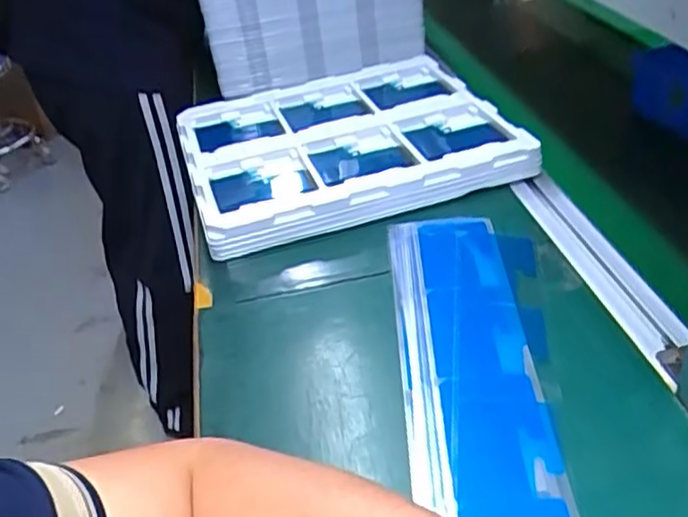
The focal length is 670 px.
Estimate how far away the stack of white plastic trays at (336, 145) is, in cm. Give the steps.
Endpoints: (200, 221), (531, 134)
Physical size ≈ 35.1 cm
Size in pixels = sqrt((531 - 200)^2 + (221 - 134)^2) = 342 px
Depth = focal length * physical size / size in pixels = 670 * 35.1 / 342 = 68.8 cm
